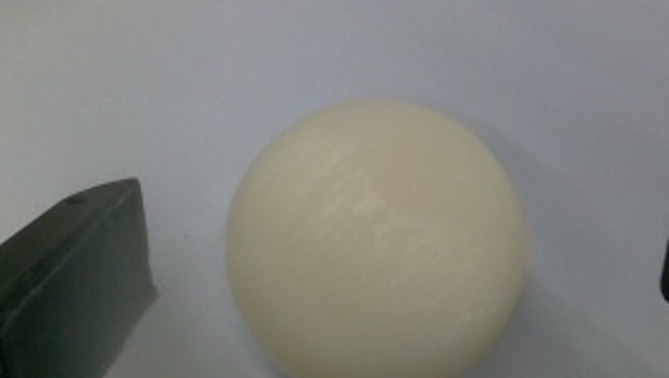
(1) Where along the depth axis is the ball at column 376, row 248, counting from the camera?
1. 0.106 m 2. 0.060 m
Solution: 1. 0.106 m
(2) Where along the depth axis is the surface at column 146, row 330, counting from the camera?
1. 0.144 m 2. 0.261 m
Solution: 1. 0.144 m
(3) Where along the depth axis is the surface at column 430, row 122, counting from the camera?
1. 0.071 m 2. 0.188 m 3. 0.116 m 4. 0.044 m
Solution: 3. 0.116 m
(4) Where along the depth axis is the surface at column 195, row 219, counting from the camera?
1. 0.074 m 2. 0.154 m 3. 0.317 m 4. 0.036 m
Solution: 2. 0.154 m
